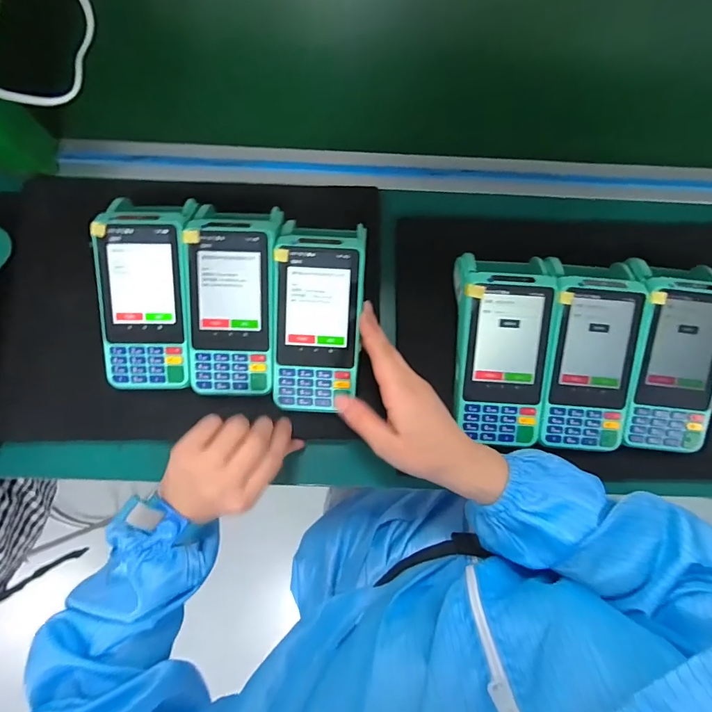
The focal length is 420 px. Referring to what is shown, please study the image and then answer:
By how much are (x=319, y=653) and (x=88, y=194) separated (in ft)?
1.675

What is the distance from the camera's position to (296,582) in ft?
1.717

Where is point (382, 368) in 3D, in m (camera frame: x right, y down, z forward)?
(0.021, 0.010, 0.336)

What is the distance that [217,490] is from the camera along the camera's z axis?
12.36 inches

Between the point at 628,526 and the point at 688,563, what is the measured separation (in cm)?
4.0

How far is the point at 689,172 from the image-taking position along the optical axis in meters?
0.442

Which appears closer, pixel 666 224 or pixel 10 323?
pixel 10 323

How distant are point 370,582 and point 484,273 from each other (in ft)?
1.079

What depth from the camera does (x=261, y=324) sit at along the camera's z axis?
361 mm

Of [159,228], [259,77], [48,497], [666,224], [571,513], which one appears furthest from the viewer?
[259,77]

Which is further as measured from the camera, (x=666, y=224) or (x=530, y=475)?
(x=666, y=224)

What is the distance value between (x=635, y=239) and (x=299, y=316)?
17.23 inches

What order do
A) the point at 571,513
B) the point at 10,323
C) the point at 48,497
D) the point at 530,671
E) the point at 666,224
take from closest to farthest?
the point at 530,671 → the point at 571,513 → the point at 10,323 → the point at 666,224 → the point at 48,497

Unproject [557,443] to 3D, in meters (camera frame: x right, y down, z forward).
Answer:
(0.178, 0.077, 0.369)

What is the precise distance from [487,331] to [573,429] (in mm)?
116

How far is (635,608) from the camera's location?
30.7 centimetres

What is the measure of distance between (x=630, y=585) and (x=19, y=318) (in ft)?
1.881

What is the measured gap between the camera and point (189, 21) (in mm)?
659

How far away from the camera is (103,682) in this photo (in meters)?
0.321

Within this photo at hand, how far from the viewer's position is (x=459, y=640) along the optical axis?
0.254 metres

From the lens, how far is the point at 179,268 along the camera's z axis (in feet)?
1.159

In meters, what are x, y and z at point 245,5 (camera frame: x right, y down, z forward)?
(-0.181, -0.576, 0.689)

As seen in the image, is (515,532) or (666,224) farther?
(666,224)
